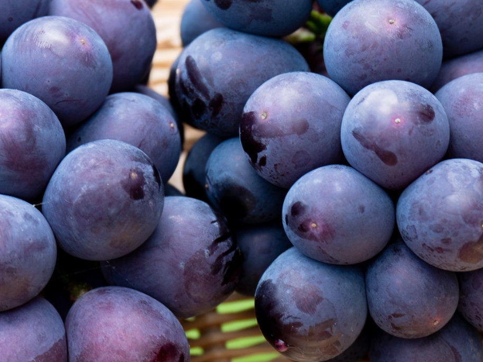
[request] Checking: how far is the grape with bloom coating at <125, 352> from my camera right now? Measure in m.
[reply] Approximately 0.294 m
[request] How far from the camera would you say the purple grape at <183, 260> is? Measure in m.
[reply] Approximately 0.304 m
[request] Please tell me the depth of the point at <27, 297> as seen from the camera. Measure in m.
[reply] Approximately 0.294 m
